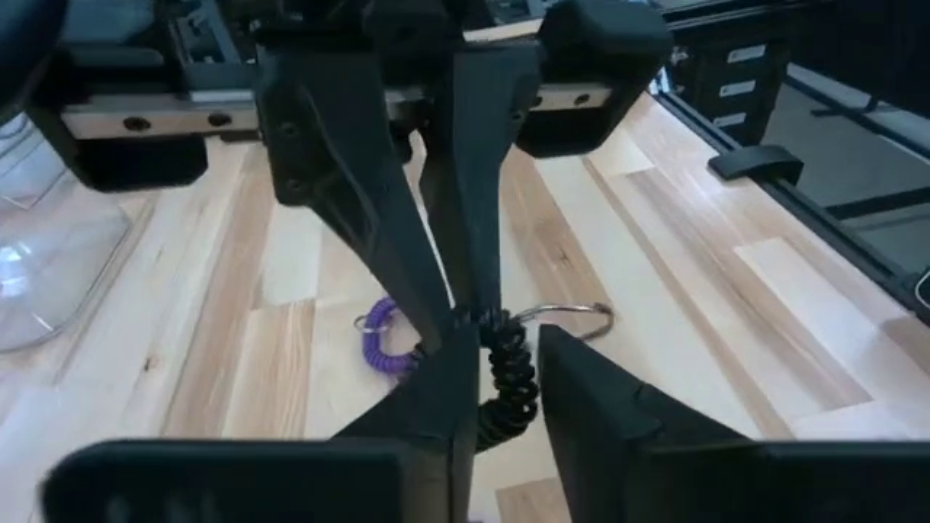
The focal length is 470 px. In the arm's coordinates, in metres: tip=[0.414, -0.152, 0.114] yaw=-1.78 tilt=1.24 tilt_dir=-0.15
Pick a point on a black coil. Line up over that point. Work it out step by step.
Black coil: pixel (509, 413)
Where the gripper would land: (511, 348)
Error right in the picture ≈ -0.002 m
Error up in the picture ≈ -0.014 m
Picture right, in the arm's axes = (cos(yaw), sin(yaw)) = (cos(-1.78), sin(-1.78)) = (-0.208, -0.978)
Picture up, in the arm's axes = (-sin(yaw), cos(yaw)) = (0.978, -0.208)
Move = error right × picture right + error up × picture up = -0.002 × (-0.208, -0.978) + (-0.014) × (0.978, -0.208) = (-0.013, 0.005) m
Target = tip + move = (0.414, -0.152) + (-0.013, 0.005) = (0.401, -0.147) m
Length of the move = √((-0.013)² + 0.005²) = 0.014 m
Lined up before the move (within 0.02 m)? 0.014 < 0.02, so yes
